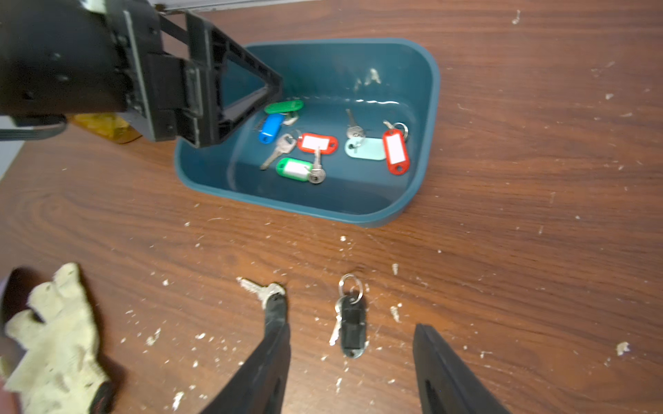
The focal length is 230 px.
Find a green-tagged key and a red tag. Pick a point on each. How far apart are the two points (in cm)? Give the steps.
Green-tagged key: pixel (293, 168), depth: about 27.3 cm
Red tag: pixel (392, 138), depth: about 25.0 cm
Offset across the image: about 11.4 cm
Depth offset = 27.3 - 25.0 = 2.3 cm
Total distance = sqrt(offset across the image^2 + depth offset^2) = sqrt(11.4^2 + 2.3^2) = 11.6 cm
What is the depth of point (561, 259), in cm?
19.5
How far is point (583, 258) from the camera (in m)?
0.191
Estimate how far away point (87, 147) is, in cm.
40.7
